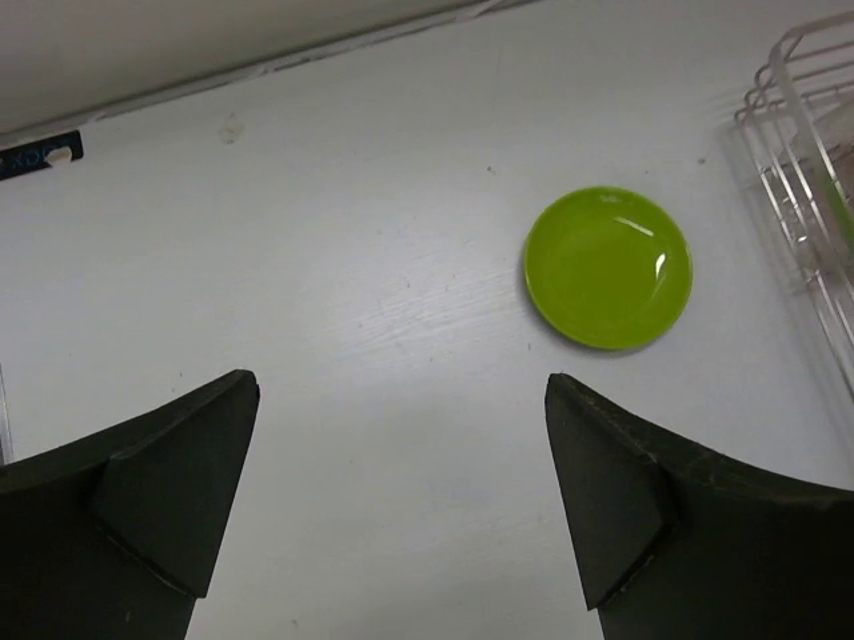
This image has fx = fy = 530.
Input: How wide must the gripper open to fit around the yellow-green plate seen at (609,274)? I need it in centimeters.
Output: about 15.1 cm
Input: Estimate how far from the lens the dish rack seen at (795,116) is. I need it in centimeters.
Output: about 41.4 cm
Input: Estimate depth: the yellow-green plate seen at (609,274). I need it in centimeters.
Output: about 48.3 cm
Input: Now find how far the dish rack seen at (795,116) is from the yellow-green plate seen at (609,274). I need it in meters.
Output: about 0.186 m
